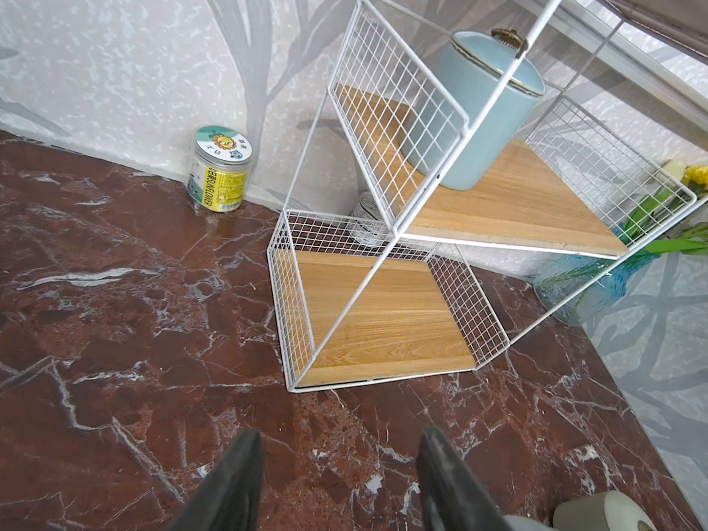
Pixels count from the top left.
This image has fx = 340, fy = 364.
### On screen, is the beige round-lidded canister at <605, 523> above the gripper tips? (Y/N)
N

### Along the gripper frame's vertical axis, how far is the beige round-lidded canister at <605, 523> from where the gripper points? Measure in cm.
down: 30.9

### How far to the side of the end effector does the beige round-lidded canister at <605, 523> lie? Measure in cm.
right: 28.2

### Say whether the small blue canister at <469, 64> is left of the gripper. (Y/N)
N

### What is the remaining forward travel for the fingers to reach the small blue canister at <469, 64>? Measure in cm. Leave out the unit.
19.6

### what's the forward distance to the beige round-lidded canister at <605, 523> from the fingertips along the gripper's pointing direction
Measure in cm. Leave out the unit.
13.3

